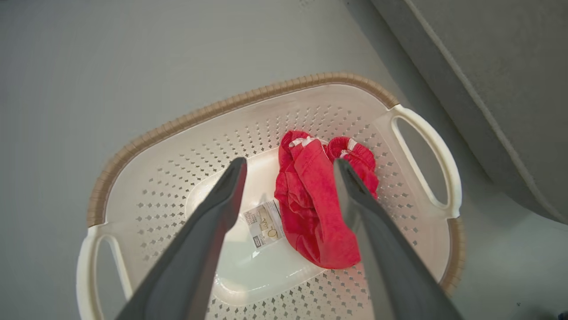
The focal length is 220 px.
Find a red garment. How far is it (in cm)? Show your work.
Position in the image: (310, 200)
Edge pixels: (315, 264), (332, 139)
Apparent span = √((332 − 315)² + (264 − 139)²) = 126 px
Actual span ≈ 16.9 cm
Depth = focal length × actual span ÷ apparent span = 220 × 16.9 ÷ 126 = 29.5 cm
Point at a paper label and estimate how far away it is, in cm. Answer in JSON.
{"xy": [264, 226], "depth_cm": 32.4}
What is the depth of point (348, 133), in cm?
29.5
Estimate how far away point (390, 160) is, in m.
0.261
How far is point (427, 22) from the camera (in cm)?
29.6
